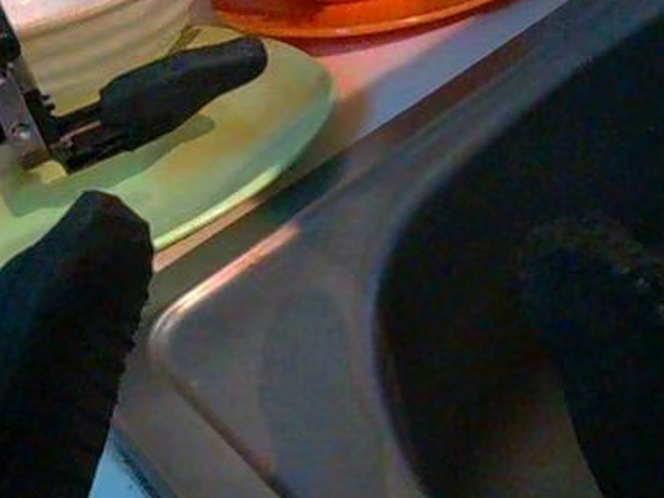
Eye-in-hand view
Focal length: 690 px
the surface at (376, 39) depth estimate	323 millimeters.
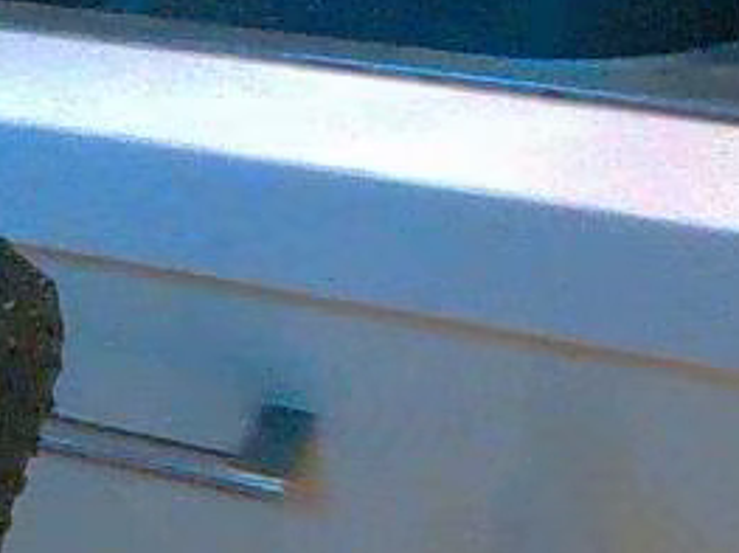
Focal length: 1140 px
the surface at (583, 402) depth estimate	269 millimeters.
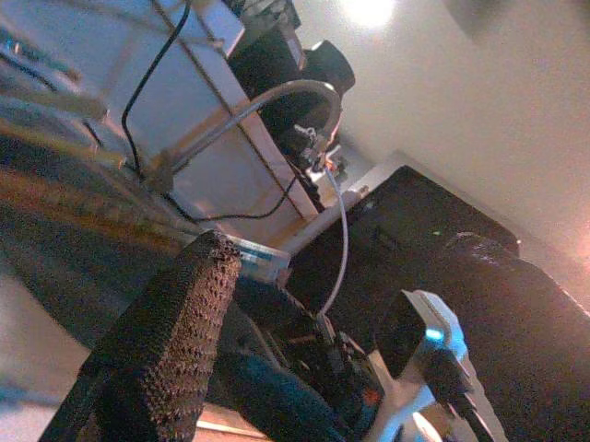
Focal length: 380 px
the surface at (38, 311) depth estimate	203 millimeters.
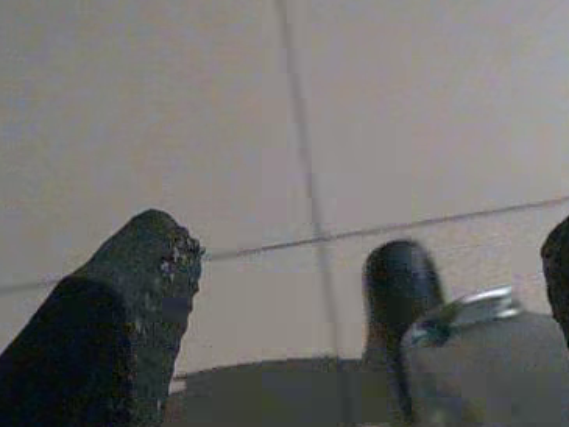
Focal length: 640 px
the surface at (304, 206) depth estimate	652 millimeters.
